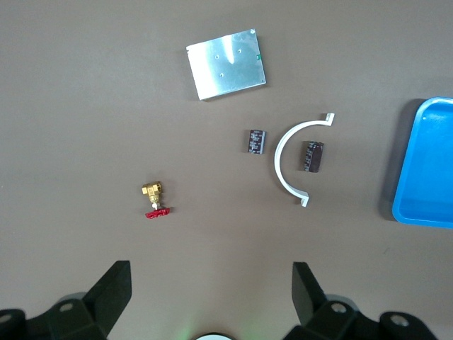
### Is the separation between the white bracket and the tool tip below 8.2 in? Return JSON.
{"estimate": false}

